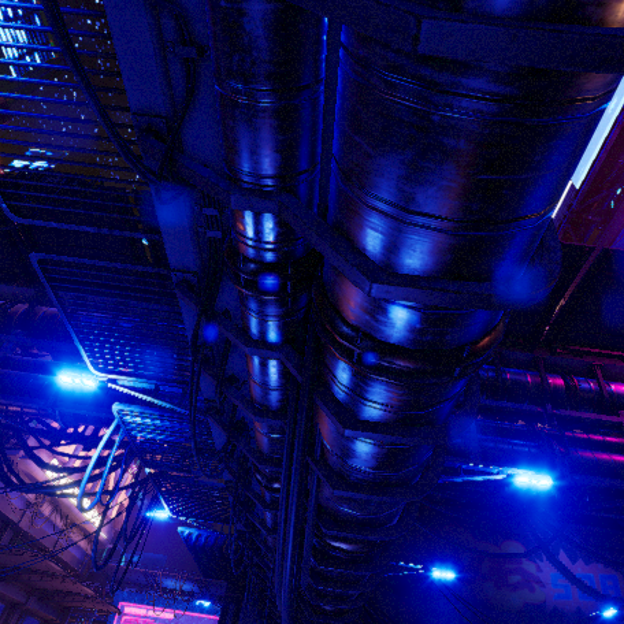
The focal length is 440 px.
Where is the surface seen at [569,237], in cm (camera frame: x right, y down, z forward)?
(2110, -603, 3524)

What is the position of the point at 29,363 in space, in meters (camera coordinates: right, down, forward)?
(-9.69, 1.80, 15.35)

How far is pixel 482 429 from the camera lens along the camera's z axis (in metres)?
14.2

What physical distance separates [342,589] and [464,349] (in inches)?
302

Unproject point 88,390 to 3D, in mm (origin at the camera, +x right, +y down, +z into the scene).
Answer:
(-6933, 2475, 13791)

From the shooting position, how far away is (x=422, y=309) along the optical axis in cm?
330

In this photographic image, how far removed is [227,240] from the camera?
4671 mm

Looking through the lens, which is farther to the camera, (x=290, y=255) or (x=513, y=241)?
(x=290, y=255)

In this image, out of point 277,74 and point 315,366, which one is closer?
point 277,74

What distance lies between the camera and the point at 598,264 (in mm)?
12780

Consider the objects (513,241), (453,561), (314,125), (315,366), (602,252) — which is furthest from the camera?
(453,561)

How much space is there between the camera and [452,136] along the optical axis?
2402 mm

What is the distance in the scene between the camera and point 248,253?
4.33 meters

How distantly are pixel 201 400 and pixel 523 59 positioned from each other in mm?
13187

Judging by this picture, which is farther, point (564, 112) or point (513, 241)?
point (513, 241)

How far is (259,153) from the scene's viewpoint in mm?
3553

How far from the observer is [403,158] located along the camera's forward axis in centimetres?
261

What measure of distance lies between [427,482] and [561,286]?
34.8 feet

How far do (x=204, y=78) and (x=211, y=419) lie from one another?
5.57 m

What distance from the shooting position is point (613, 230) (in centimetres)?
3042

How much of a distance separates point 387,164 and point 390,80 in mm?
465

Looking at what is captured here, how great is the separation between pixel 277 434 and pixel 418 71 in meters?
5.54

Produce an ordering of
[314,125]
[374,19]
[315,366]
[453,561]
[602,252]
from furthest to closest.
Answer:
[453,561], [602,252], [315,366], [314,125], [374,19]
